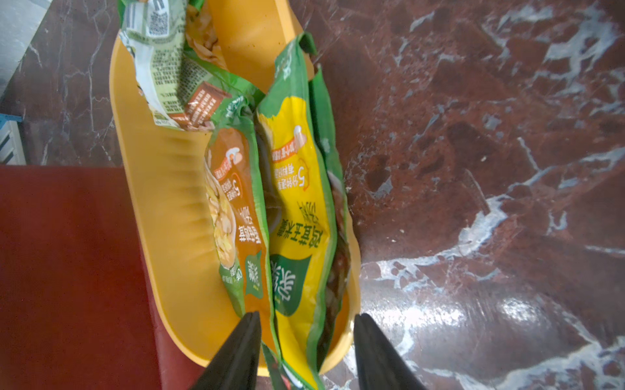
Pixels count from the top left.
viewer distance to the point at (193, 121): 5.9 in.
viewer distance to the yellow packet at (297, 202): 4.4 in.
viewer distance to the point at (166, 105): 5.5 in.
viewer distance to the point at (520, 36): 4.8 in.
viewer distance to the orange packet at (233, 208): 5.7 in.
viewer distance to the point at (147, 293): 7.9 in.
